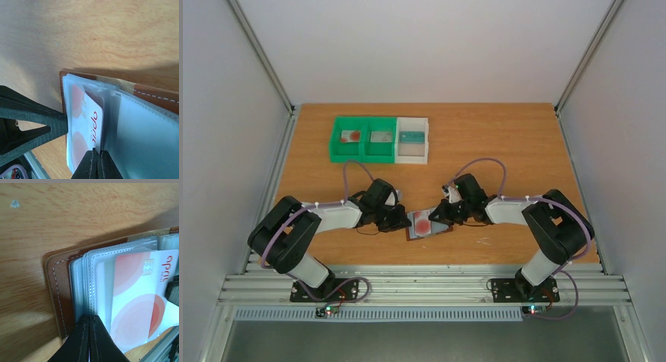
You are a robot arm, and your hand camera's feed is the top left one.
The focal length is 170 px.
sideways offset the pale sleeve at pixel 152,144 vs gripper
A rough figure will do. 0.03m to the right, more or less.
